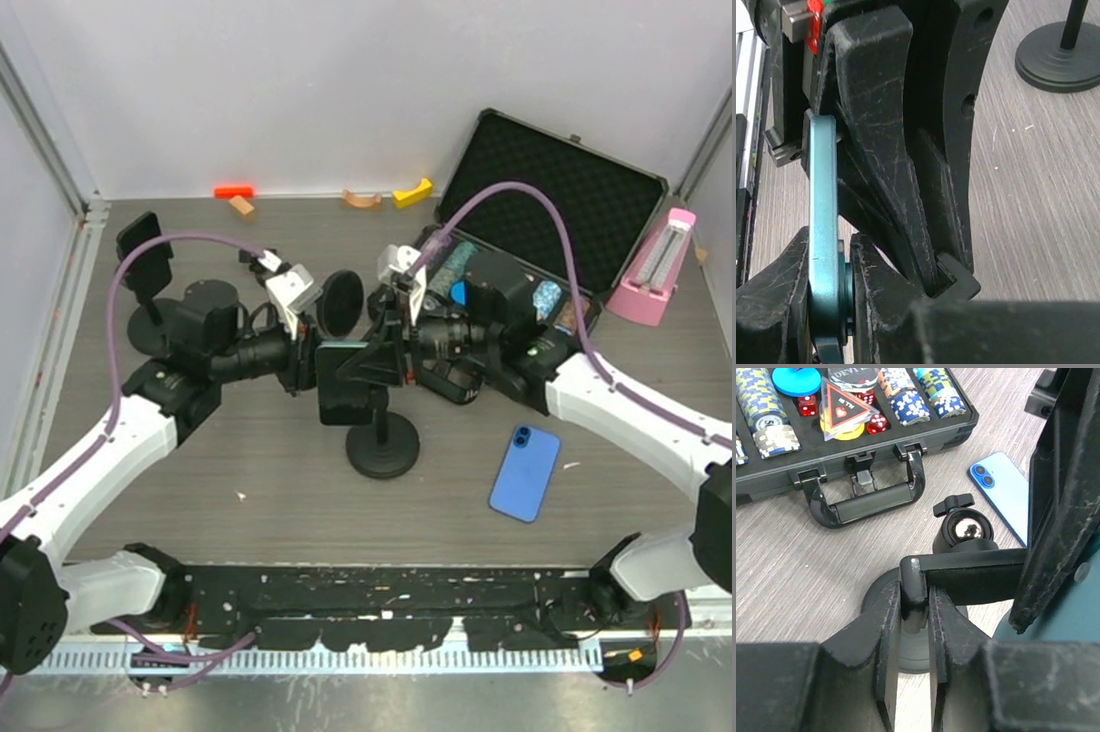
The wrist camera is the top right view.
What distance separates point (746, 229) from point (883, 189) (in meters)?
0.368

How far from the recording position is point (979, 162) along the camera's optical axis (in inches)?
18.27

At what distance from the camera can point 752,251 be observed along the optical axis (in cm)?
43.3

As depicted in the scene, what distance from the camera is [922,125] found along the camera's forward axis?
0.158 m

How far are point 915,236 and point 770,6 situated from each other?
10.6cm

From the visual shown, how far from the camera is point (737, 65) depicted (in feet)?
2.019

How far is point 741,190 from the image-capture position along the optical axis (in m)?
0.472

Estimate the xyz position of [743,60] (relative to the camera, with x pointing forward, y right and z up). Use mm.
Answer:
(621, -290, 205)

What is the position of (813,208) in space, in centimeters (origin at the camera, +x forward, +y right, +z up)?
(10.0, -2.7, -0.7)

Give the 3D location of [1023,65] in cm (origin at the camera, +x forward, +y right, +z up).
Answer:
(51.9, 12.5, 14.3)

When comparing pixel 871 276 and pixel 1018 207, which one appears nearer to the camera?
pixel 871 276

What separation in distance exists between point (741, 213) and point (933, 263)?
1.192 ft

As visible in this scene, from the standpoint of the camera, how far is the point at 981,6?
0.126m

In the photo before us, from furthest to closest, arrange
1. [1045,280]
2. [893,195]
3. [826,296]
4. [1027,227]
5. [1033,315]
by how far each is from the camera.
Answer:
1. [1027,227]
2. [1045,280]
3. [893,195]
4. [826,296]
5. [1033,315]

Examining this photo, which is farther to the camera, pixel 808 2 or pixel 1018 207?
pixel 1018 207

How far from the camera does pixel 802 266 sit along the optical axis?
101mm

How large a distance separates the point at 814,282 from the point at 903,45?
0.070 m

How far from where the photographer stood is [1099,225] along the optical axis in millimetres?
412

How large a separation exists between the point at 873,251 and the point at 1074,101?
0.438 meters

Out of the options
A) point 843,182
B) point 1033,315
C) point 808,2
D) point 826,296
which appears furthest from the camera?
point 843,182

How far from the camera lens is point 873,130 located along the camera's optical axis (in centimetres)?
13.0

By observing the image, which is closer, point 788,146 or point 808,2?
point 808,2
